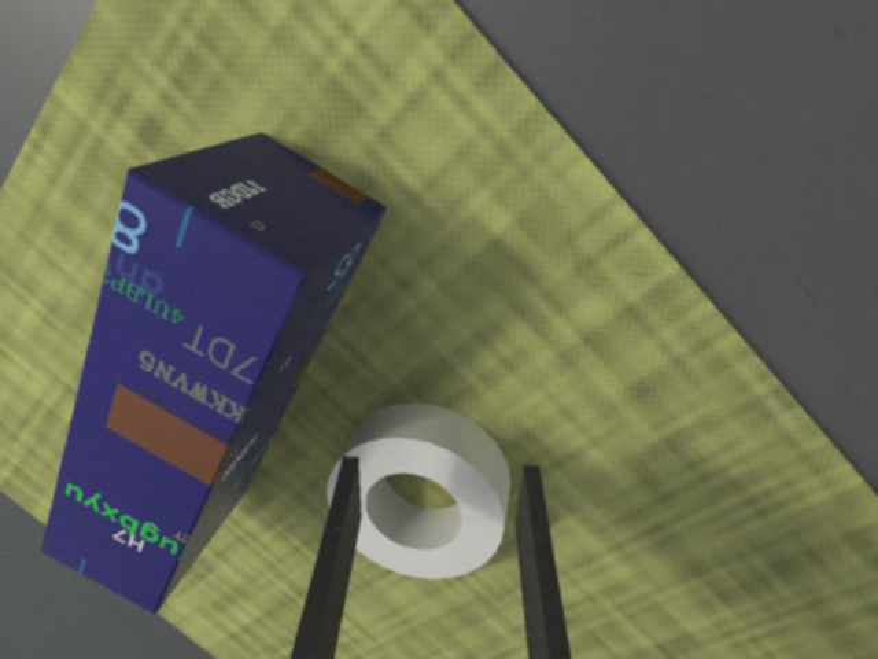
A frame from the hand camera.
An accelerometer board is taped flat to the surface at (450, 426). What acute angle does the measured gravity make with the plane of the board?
Approx. 0°
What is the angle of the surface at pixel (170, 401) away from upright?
Approx. 90°
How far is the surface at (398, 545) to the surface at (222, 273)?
Approx. 116 mm
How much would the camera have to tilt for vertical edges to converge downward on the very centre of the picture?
Approx. 29°
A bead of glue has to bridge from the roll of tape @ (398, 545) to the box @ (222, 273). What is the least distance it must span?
Approx. 24 mm
